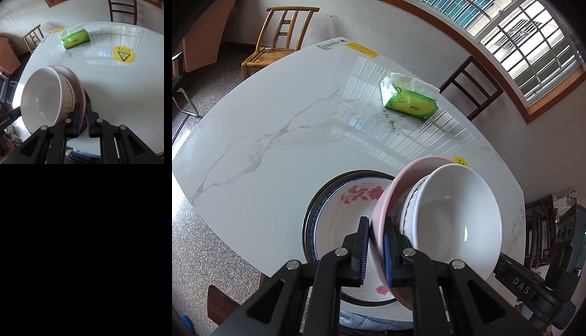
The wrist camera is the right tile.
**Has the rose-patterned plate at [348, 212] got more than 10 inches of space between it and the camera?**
No.

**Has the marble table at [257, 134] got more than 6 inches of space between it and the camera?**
Yes.

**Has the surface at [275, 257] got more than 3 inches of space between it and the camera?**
Yes.

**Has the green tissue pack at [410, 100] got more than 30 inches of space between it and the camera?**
No.

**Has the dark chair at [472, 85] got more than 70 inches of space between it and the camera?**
No.

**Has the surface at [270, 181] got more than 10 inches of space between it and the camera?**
No.

